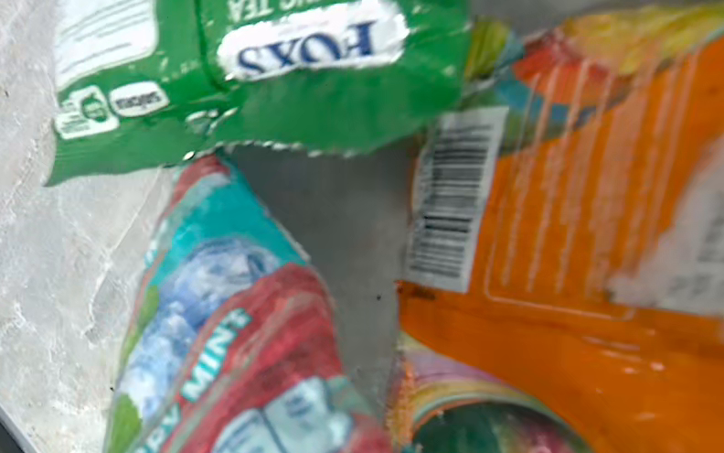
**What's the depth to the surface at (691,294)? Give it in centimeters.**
about 12.9 cm

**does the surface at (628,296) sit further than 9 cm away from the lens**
yes

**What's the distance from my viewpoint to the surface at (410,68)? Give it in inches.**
about 6.0 in

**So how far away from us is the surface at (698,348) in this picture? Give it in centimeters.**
about 12.8 cm

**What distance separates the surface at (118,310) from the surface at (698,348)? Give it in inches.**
about 7.0 in

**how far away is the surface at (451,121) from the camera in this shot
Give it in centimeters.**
about 15.5 cm

